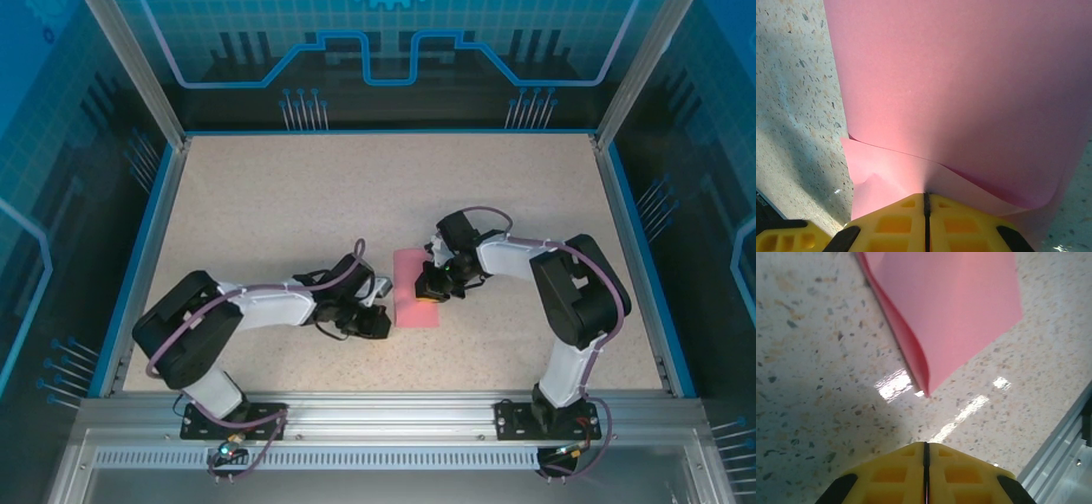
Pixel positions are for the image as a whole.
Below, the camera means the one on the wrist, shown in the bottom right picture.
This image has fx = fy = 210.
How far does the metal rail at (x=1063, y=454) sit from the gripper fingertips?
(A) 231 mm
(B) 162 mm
(A) 231 mm

